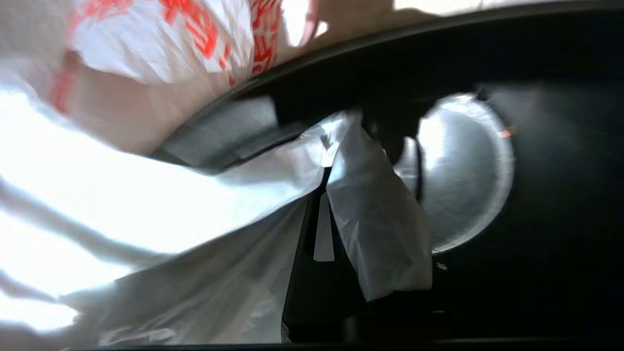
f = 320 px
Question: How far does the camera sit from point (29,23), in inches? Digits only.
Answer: 14.6

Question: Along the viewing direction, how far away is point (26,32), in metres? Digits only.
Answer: 0.369

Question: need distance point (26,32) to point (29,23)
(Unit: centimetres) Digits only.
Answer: 1.2

